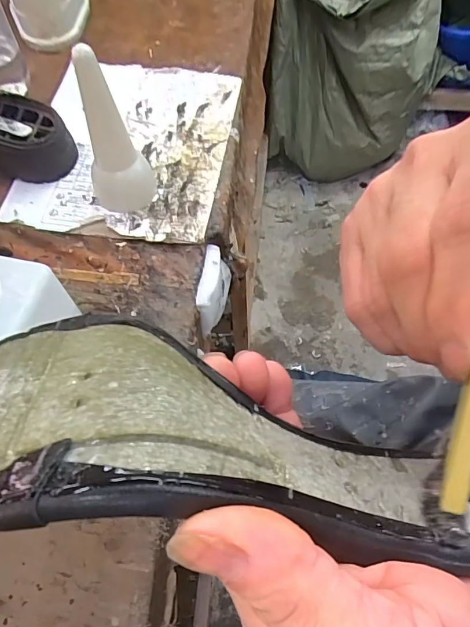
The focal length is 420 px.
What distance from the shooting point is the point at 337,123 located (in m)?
1.381

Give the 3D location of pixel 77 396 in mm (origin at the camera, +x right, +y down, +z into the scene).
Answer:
(-39, 22, 103)

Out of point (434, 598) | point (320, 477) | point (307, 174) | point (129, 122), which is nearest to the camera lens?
point (434, 598)

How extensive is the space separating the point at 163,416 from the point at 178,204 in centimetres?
45.3

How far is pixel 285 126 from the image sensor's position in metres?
1.419

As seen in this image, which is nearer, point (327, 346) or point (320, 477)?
point (320, 477)

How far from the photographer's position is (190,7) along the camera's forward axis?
29.50 inches

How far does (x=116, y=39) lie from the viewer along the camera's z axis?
0.724 meters

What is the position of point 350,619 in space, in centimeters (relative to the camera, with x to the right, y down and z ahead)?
(2.5, 6.7, 7.7)

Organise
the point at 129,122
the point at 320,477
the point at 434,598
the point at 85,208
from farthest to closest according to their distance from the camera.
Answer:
the point at 129,122, the point at 85,208, the point at 320,477, the point at 434,598

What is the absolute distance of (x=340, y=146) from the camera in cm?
141.0

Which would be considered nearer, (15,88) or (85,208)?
(85,208)

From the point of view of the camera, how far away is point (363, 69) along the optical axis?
1.268 metres

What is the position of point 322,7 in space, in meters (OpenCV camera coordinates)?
(0.210, -0.665, 1.184)

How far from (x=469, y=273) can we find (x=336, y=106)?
138.4 cm

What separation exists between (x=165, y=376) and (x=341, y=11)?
1.295m

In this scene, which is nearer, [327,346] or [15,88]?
[15,88]

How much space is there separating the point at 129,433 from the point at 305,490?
5.3cm

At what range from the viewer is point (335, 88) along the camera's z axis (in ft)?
4.384

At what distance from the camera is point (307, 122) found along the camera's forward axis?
4.613ft

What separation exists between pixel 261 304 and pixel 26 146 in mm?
840

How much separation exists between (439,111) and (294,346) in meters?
0.971

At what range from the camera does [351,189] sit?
5.021 ft
